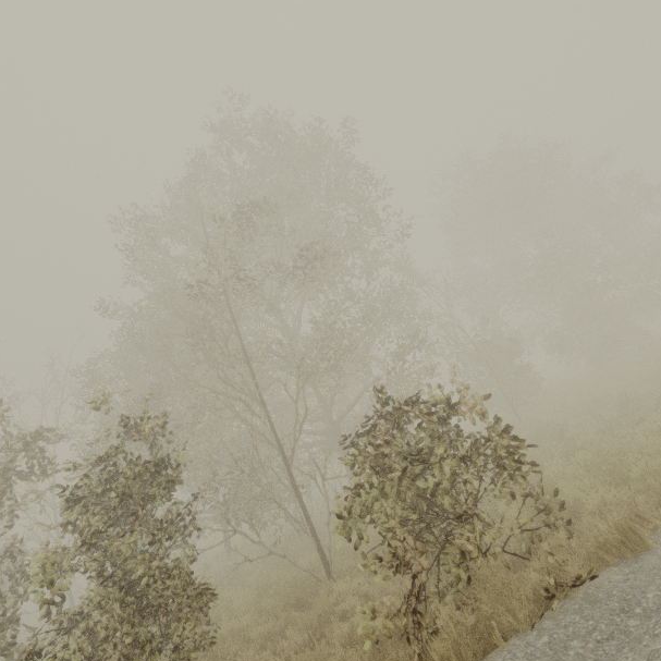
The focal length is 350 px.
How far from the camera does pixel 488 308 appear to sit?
2800 centimetres

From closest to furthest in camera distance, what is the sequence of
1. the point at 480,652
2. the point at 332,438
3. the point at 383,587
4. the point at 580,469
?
the point at 480,652 < the point at 383,587 < the point at 580,469 < the point at 332,438

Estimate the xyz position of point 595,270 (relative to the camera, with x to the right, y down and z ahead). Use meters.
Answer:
(16.73, -3.82, 22.11)

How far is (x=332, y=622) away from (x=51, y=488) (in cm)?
675

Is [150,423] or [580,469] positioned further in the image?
[580,469]

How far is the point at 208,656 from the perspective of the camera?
20.7ft

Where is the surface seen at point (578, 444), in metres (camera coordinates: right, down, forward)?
(6.46, 2.97, 9.15)

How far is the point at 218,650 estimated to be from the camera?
671 cm

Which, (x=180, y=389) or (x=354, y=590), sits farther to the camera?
(x=180, y=389)

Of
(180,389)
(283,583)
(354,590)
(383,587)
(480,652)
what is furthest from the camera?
(180,389)

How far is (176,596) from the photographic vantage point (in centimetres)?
537

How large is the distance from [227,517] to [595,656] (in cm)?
664

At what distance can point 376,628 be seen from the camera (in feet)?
16.7

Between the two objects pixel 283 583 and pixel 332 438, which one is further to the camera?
pixel 332 438

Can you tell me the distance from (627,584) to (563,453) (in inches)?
256

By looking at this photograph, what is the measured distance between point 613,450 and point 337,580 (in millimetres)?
6753

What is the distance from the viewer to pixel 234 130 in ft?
52.7

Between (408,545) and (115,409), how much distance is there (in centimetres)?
1607

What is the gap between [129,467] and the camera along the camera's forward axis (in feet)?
16.1

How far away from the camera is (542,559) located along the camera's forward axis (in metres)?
4.75

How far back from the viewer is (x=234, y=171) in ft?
51.0

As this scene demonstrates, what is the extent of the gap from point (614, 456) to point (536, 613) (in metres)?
4.23

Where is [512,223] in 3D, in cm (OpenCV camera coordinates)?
(1366, -806, 2620)
